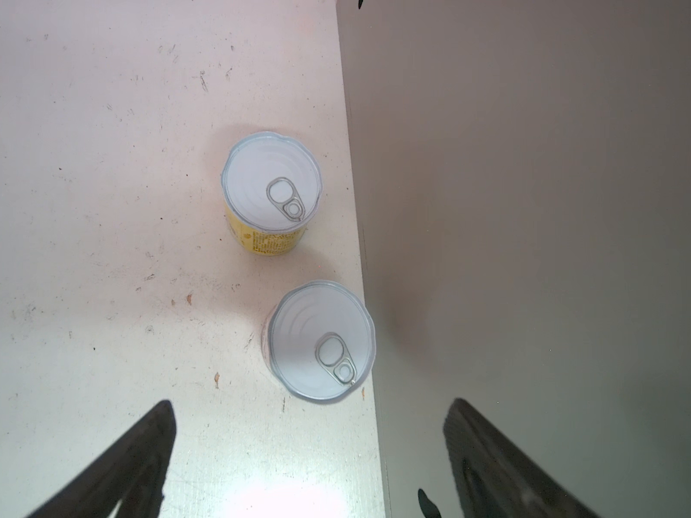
**Question:** Is the yellow can near (270, 178) within a radius of 20 cm around the gripper fingertips?
**Answer:** yes

